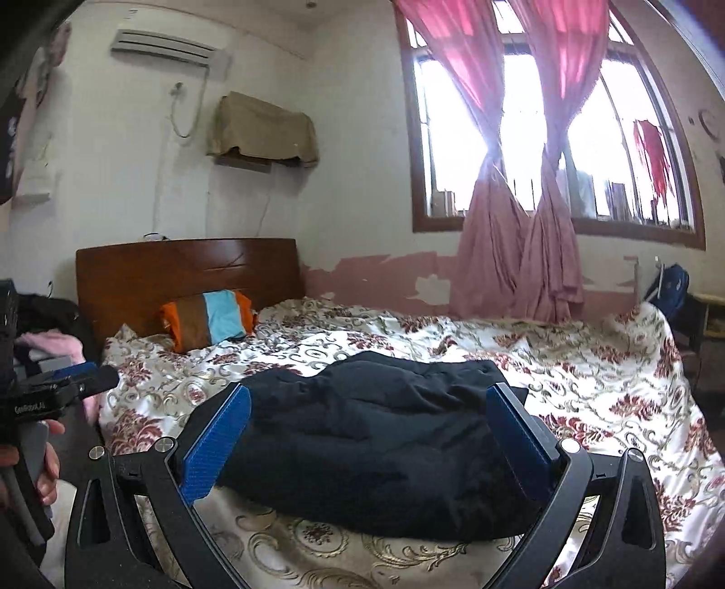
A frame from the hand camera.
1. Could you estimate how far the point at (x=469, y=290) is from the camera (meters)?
About 1.361 m.
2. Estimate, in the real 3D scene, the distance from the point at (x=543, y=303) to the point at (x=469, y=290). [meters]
About 0.392 m.
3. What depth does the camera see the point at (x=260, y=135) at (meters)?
About 1.453 m.
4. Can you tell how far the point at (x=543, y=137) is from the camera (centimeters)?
About 103.1 cm.
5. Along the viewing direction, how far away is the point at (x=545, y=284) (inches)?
About 43.4 in.
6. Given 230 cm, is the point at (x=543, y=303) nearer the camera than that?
Yes.
